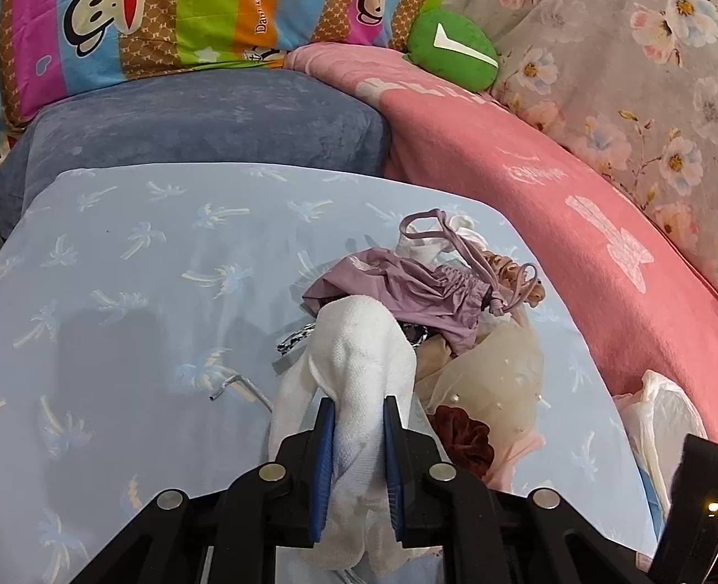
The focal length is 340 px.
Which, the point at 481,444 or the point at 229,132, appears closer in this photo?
the point at 481,444

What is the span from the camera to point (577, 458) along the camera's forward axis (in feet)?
0.762

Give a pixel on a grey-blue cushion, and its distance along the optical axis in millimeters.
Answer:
(209, 120), 466 millimeters

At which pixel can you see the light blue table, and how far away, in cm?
(120, 303), 21.8 cm

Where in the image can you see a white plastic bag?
(662,418)

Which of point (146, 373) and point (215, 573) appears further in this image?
point (146, 373)

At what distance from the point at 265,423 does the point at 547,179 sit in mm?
650

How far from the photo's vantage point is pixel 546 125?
983 millimetres

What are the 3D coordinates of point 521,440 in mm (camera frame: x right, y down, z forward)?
(99, 88, 176)

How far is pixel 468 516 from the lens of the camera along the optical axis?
2.26 inches

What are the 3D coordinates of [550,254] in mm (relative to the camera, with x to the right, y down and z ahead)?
(307, -65, 487)

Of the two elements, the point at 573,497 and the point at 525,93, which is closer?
the point at 573,497

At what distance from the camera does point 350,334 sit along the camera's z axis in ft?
0.386

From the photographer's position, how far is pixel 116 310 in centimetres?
21.3

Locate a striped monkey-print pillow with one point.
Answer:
[159,15]

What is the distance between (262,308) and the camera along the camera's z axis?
0.825ft

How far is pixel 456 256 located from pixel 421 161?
0.463m

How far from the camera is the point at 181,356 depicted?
20.6 cm

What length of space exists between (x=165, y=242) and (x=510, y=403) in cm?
30.7

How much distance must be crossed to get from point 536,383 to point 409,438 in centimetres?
17.7

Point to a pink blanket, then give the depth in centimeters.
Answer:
(546, 180), 55.5 centimeters

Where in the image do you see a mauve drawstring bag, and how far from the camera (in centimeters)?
(408, 286), 22.4 centimeters

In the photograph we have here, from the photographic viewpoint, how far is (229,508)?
60 mm
